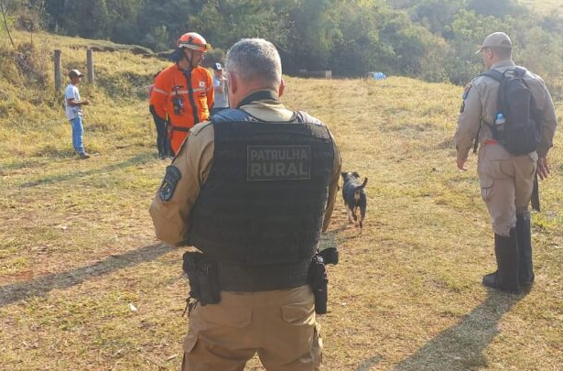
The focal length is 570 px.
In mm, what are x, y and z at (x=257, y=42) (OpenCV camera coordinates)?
(-92, -554, 2189)

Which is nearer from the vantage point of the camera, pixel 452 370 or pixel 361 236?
pixel 452 370

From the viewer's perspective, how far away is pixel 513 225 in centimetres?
430

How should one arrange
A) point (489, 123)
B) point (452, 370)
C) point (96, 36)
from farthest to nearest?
point (96, 36) → point (489, 123) → point (452, 370)

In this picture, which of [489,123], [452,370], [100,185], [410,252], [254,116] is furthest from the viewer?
[100,185]

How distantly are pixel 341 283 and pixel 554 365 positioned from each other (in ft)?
5.75

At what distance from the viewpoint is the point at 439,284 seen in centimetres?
475

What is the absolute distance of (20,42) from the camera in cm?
1585

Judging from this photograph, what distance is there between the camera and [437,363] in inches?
142

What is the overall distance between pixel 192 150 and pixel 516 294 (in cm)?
343

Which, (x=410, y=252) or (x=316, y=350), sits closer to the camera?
(x=316, y=350)

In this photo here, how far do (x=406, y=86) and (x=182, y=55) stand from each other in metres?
14.9

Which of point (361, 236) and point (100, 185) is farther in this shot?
point (100, 185)

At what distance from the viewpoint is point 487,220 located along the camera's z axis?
20.9ft

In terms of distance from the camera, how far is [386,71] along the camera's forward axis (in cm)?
3123

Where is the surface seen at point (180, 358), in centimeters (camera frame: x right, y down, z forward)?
(-64, 109, 364)

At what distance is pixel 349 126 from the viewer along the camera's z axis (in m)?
12.8

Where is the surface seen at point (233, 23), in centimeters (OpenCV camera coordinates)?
(-239, -815, 2836)

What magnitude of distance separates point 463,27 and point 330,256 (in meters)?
35.3

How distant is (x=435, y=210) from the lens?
6789 mm

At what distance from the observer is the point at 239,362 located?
218cm

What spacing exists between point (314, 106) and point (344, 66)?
1611cm

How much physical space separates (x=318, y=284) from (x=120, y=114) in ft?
40.0
